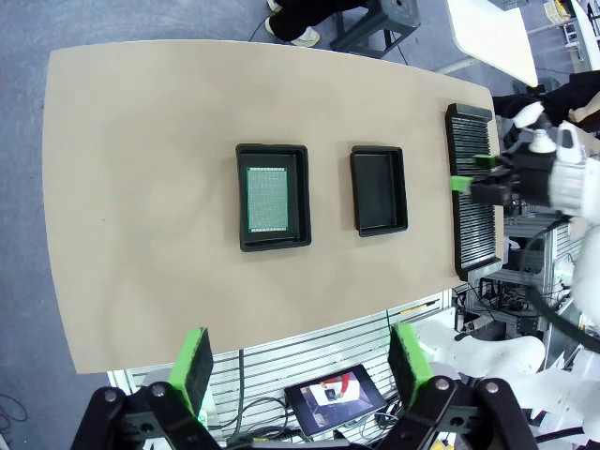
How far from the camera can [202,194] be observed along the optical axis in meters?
0.579

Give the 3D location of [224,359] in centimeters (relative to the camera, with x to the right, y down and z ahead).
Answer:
(-18.0, 31.0, 75.1)

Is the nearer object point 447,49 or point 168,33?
point 168,33

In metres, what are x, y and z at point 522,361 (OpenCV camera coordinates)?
(0.564, 0.334, 0.675)

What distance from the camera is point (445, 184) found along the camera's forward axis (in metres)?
0.835

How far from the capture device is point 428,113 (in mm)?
798

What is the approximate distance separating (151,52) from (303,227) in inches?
17.48

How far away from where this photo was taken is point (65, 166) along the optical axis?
1.543ft

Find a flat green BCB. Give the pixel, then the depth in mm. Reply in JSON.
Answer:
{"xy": [264, 197], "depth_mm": 628}

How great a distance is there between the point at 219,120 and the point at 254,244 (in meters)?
0.236

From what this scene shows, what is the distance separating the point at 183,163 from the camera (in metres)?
0.560

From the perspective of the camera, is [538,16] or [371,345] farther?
[538,16]

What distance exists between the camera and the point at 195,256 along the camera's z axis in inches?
22.83

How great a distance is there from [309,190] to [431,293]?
0.445 meters

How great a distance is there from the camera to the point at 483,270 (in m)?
0.862

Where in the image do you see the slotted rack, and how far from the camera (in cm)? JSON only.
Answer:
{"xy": [473, 226], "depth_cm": 86.6}

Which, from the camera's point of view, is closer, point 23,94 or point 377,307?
point 377,307

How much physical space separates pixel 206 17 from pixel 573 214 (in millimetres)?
1620

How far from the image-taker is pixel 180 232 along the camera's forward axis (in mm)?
567
